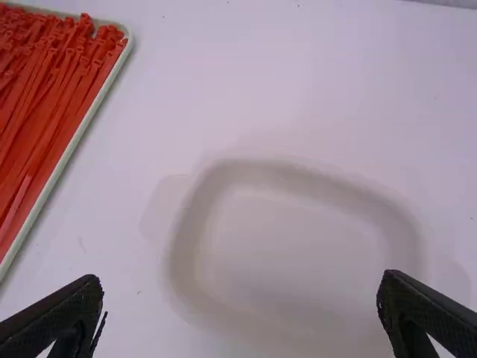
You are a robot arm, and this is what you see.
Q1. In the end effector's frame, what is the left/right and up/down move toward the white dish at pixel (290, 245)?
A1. Right: 42 mm and down: 85 mm.

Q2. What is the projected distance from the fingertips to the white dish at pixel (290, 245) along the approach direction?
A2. Approx. 132 mm.

